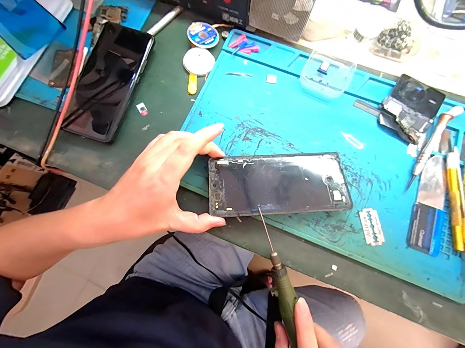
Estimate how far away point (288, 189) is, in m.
0.23
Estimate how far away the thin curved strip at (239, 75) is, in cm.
28.0
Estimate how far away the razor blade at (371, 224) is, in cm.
23.1
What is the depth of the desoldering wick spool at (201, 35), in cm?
28.8
